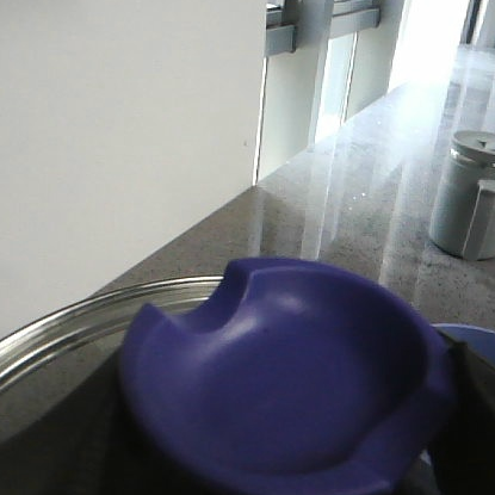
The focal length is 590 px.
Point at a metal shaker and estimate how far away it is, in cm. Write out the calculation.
Position in the image: (484, 166)
Edges: (461, 255), (494, 133)
Size in the image = sqrt((494 - 461)**2 + (255 - 133)**2) = 126 px
Physical size ~ 14.0 cm
Distance = focal length * physical size / size in the image = 590 * 14.0 / 126 = 65.6 cm
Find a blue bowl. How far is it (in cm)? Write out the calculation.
Position in the image: (299, 390)
Edges: (176, 316), (416, 456)
Size in the image = sqrt((416 - 176)**2 + (456 - 316)**2) = 278 px
Physical size ~ 5.0 cm
Distance = focal length * physical size / size in the image = 590 * 5.0 / 278 = 10.6 cm
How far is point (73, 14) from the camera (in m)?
0.399
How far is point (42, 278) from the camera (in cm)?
43.8
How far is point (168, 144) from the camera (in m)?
0.547
